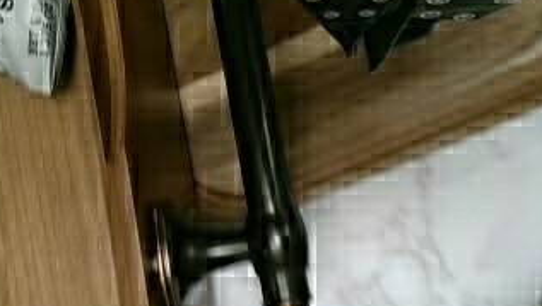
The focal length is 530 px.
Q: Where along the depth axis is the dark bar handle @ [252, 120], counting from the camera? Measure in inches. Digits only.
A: 9.4
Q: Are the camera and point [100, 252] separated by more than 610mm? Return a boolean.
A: False
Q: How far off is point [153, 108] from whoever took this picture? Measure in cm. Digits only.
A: 26.1
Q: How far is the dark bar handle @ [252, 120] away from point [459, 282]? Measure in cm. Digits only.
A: 15.7
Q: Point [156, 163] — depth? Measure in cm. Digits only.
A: 25.0
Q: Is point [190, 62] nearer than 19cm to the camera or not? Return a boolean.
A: False
